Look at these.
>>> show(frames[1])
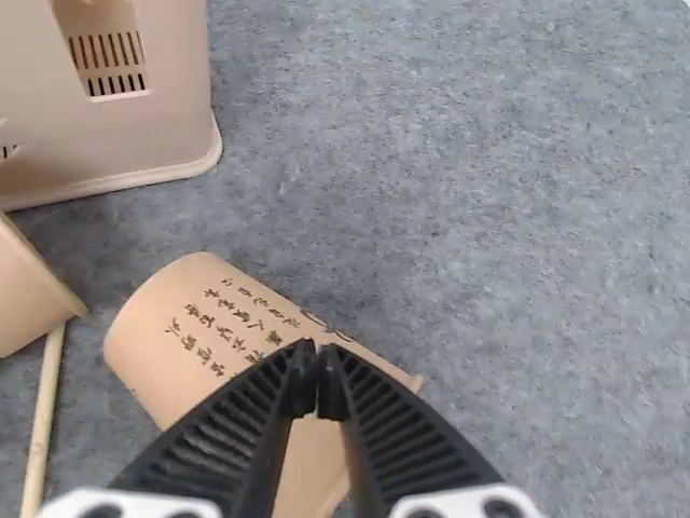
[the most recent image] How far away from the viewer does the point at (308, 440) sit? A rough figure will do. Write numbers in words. Fourteen centimetres
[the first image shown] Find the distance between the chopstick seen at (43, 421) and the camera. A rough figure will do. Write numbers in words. Eighteen centimetres
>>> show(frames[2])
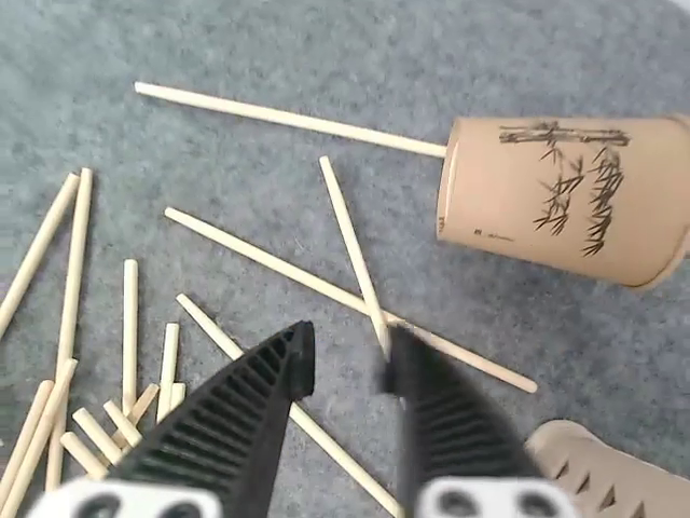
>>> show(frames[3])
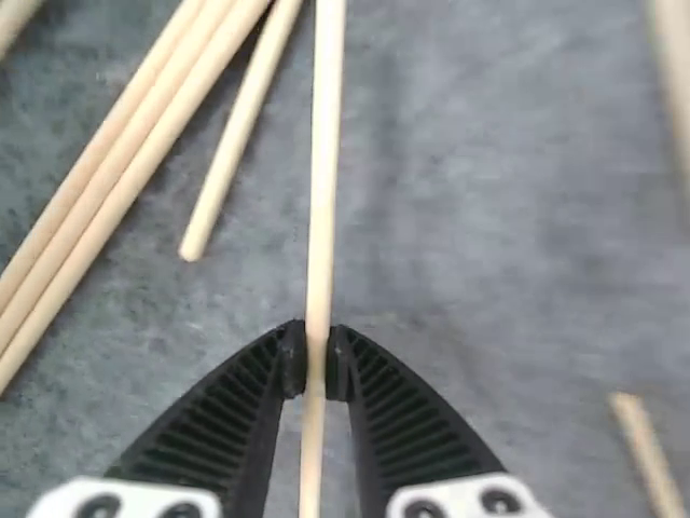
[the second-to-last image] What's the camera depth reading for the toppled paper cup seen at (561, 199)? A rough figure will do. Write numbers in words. Eighteen centimetres
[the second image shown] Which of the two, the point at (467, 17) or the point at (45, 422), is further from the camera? The point at (467, 17)
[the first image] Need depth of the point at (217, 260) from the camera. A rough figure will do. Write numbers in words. Eighteen centimetres
